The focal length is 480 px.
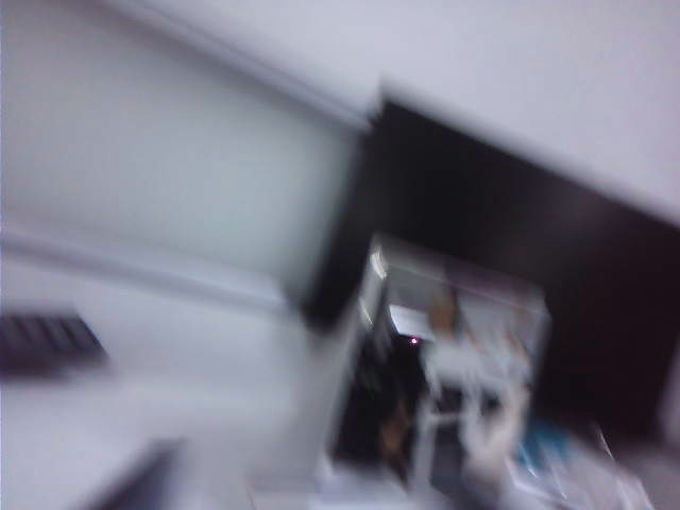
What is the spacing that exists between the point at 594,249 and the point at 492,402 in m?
0.40

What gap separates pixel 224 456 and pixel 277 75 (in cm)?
45.0

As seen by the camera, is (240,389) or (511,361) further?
(240,389)

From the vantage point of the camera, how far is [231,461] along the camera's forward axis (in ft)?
1.43

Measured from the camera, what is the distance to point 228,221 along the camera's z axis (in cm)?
63.4

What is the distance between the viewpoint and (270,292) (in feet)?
2.17

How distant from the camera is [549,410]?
2.404 feet

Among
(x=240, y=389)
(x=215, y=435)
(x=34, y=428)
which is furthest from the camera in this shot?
(x=240, y=389)

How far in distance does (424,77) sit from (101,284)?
20.36 inches

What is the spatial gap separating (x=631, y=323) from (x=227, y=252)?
24.06 inches

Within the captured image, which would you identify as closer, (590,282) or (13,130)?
(13,130)

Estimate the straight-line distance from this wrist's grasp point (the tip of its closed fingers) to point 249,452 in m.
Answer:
0.40

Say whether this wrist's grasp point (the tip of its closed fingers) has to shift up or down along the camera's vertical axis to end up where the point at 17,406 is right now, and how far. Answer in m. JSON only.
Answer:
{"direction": "down", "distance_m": 0.085}

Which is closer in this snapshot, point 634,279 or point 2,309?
point 2,309

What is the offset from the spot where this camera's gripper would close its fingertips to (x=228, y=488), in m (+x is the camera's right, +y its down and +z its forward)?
(-0.089, 0.152, 0.303)

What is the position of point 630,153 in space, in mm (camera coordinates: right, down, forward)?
(499, -182, 860)

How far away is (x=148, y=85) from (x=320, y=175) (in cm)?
23.8

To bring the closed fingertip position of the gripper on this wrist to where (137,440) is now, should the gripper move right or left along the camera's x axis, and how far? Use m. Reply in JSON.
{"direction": "left", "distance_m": 0.170}

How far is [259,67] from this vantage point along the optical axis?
0.61 meters

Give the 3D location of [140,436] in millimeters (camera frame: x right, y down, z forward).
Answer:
(-180, 155, 419)

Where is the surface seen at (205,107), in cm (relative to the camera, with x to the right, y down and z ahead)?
(-17.5, -18.1, 59.1)

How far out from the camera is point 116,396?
1.516 feet

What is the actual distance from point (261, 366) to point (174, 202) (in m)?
0.25

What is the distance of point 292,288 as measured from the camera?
0.69 m

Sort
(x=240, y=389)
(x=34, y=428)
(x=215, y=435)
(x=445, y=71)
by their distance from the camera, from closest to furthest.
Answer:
(x=34, y=428) → (x=215, y=435) → (x=240, y=389) → (x=445, y=71)

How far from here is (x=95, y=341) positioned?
1.514 feet

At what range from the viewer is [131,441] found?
0.41 metres
